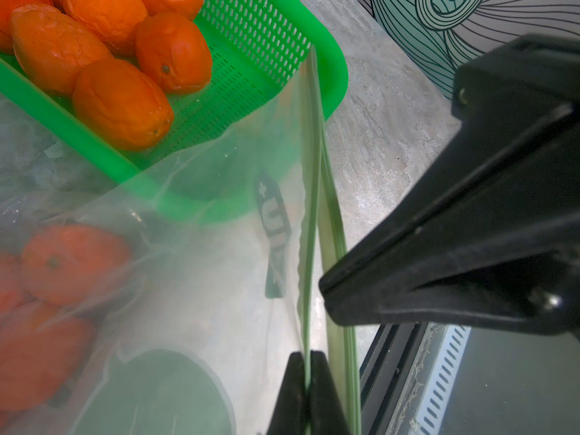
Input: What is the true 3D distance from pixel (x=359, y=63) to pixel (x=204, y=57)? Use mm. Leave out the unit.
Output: 296
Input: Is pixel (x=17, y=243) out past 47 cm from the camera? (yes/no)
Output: no
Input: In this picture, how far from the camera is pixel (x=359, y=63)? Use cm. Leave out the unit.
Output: 44.3
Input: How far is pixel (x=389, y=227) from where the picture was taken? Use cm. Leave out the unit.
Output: 7.7
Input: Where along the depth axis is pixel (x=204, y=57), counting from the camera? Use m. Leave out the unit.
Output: 0.270
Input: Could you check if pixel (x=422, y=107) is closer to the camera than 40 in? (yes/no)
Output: yes
